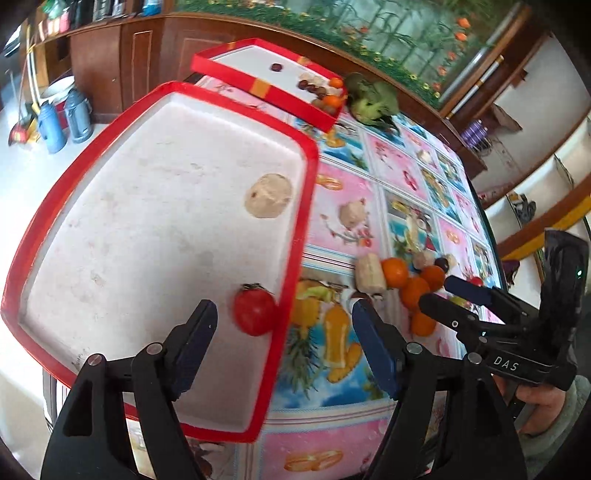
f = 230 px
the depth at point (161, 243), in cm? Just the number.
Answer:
15.7
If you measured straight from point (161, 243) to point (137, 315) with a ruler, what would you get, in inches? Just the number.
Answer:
2.3
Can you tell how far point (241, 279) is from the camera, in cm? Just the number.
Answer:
17.3
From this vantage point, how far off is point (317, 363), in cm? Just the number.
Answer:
17.0
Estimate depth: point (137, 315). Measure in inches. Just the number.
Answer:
5.0
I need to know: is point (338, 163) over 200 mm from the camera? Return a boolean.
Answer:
True
